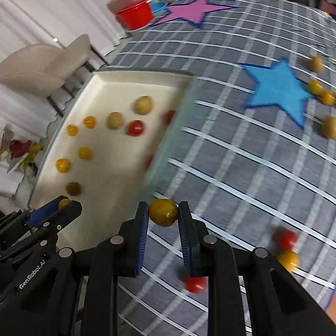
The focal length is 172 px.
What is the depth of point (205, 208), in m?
0.170
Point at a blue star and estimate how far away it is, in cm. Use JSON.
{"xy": [277, 88], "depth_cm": 17.3}
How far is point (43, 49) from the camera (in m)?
0.809
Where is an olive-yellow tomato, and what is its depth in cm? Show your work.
Position in the image: (163, 212)
Endpoints: (163, 198), (163, 227)
Size in the image = 227 - 198 = 29 px
Actual size ≈ 2.1 cm
Depth = focal length * actual size / size in the image = 172 * 2.1 / 29 = 12.5 cm
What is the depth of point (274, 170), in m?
0.153
